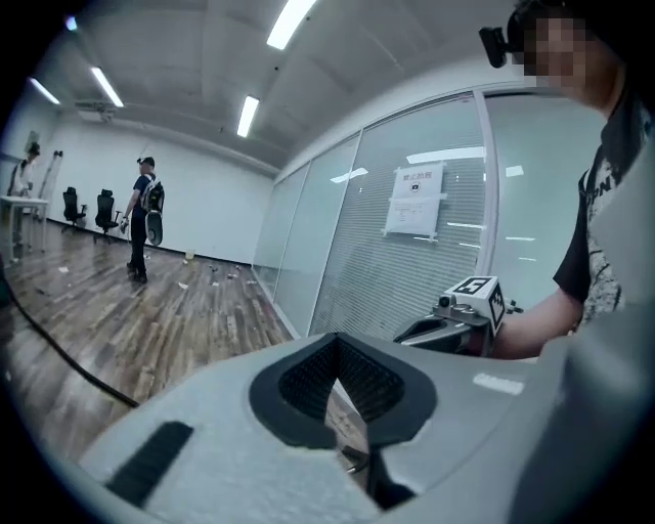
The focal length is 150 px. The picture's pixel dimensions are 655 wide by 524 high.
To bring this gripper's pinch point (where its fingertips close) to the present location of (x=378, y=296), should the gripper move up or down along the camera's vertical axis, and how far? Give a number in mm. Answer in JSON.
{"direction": "down", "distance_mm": 180}

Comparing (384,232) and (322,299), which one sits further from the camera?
(322,299)

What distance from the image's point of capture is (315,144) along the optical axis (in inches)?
86.55

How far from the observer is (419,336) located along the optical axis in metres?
0.158

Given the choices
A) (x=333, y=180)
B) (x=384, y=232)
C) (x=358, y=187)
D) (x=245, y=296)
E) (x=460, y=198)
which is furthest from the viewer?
(x=245, y=296)

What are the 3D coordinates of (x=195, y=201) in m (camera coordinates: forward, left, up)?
(2.873, 3.328, 1.425)

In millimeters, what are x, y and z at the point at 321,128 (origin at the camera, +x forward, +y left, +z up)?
(2185, 207, 2265)

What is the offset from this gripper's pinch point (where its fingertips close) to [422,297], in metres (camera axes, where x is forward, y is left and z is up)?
(0.643, -0.464, -0.147)

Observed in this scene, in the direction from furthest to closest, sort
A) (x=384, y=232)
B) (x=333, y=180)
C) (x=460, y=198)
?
(x=333, y=180), (x=384, y=232), (x=460, y=198)

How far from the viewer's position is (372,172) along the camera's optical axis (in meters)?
1.170

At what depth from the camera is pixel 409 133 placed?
0.929m

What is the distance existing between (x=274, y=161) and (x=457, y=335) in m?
4.737

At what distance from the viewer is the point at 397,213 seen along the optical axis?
94.4 cm

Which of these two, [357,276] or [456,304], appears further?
[357,276]

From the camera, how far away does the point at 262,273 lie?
2999mm

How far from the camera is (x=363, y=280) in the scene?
106.6 cm

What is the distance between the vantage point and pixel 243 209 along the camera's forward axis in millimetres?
3605

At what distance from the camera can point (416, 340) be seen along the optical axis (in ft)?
0.496

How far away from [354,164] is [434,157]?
0.779 m

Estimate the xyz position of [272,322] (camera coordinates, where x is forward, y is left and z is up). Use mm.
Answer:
(1774, 760, -784)

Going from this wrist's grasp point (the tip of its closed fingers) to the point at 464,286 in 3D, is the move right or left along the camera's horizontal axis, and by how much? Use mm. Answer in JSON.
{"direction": "right", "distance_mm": 202}

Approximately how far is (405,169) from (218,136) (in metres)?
4.385

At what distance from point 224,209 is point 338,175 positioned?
3355mm

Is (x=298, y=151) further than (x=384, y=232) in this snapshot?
Yes

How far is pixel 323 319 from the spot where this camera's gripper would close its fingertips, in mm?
1298

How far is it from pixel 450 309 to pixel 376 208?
1015 mm

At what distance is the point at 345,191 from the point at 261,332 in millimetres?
1693
